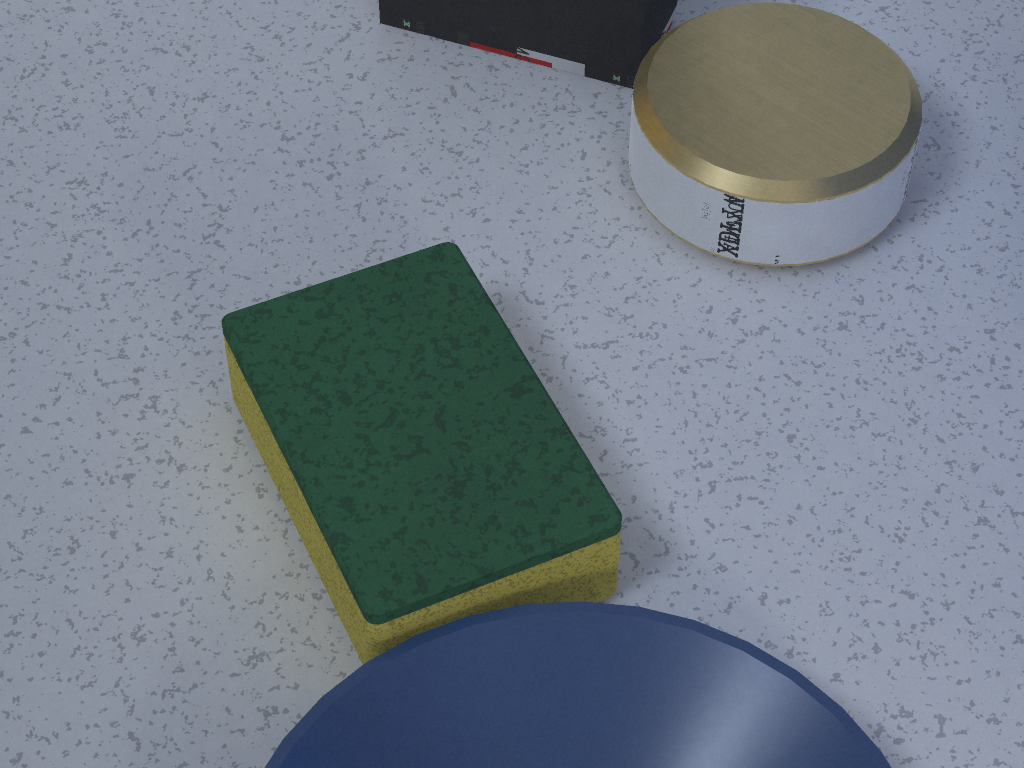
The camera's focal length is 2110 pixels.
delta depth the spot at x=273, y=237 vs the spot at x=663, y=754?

0.119 metres.

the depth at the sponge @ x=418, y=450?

0.533 metres.

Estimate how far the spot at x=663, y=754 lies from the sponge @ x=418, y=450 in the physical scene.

0.097 metres.

